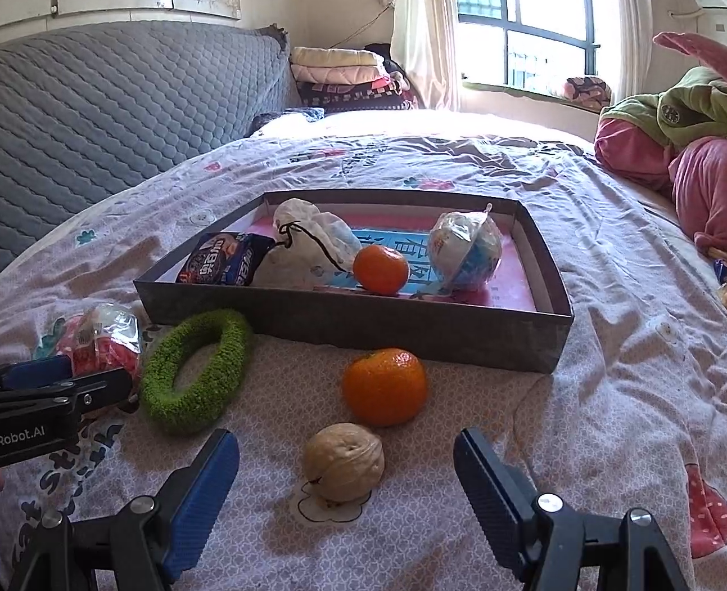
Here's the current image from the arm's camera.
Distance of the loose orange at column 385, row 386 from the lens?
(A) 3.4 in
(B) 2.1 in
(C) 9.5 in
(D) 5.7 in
D

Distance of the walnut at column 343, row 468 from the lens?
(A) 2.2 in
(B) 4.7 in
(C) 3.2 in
B

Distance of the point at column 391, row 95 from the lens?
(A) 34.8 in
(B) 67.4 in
B

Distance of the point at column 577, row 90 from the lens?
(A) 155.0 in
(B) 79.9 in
B

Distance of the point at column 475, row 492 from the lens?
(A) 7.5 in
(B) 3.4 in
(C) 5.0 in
B

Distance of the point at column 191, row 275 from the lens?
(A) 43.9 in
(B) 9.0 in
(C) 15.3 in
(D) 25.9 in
B

